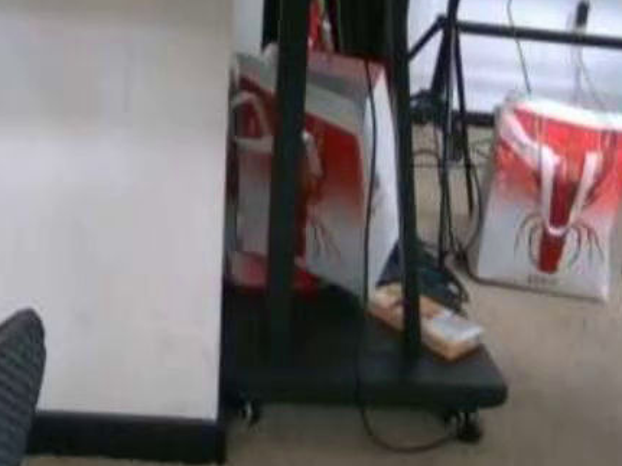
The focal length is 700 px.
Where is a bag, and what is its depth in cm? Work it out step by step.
Position in the image: (557, 172)
Endpoints: (482, 182), (618, 208)
Span in the image = sqrt((618 - 482)^2 + (208 - 182)^2) = 138 px
True span ≈ 27.7 cm
Depth = focal length * true span / span in the image = 700 * 27.7 / 138 = 140.5 cm
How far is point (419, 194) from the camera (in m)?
1.97
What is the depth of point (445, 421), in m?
1.07
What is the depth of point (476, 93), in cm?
291.9
